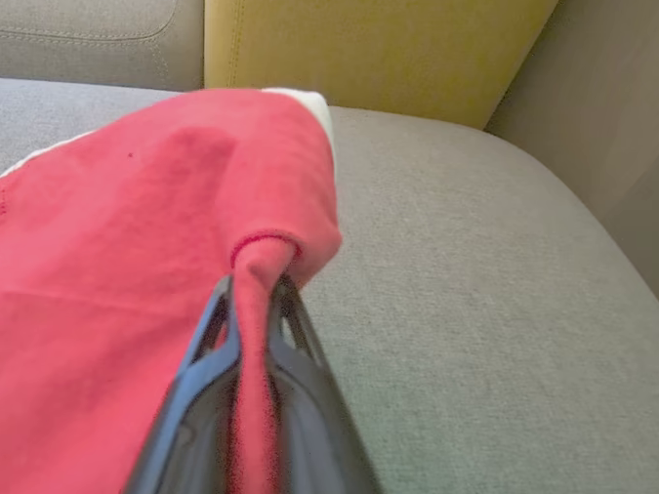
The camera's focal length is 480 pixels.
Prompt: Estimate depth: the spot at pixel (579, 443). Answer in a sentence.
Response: In camera coordinates, the spot at pixel (579, 443) has a depth of 0.233 meters.

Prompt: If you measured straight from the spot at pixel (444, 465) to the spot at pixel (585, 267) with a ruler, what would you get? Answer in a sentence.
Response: The actual distance between the spot at pixel (444, 465) and the spot at pixel (585, 267) is close to 0.187 meters.

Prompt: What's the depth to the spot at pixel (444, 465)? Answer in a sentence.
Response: From the lens, the spot at pixel (444, 465) is about 0.205 meters away.

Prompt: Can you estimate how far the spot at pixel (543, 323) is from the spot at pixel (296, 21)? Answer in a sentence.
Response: The estimated distance from the spot at pixel (543, 323) to the spot at pixel (296, 21) is 0.306 meters.

